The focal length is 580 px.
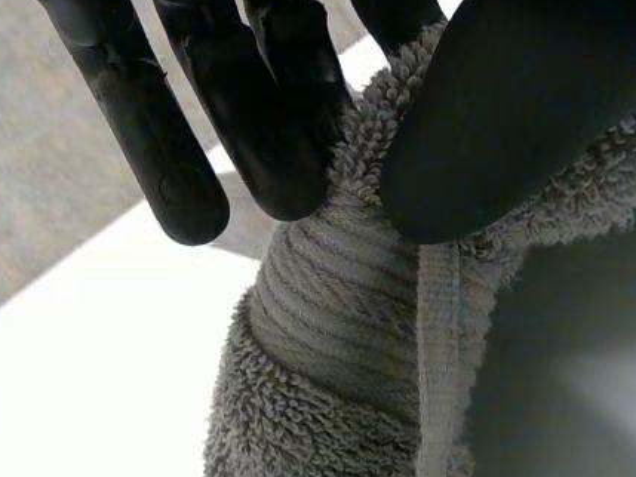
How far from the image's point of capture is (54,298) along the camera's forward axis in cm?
56.5

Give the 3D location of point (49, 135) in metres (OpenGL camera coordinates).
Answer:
(-0.279, 0.108, -0.623)

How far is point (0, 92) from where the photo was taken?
0.599 meters

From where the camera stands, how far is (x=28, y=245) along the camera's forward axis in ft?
2.132

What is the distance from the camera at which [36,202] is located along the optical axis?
63.9 centimetres

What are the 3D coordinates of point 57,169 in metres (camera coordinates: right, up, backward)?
(-0.276, 0.074, -0.635)

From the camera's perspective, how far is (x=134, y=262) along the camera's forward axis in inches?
20.56

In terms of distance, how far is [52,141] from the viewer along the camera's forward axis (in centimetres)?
62.6

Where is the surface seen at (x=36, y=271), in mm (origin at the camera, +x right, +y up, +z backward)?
(-308, -36, -660)

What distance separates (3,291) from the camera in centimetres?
65.7

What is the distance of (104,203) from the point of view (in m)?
0.659

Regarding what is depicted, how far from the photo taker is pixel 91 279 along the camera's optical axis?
0.549 m
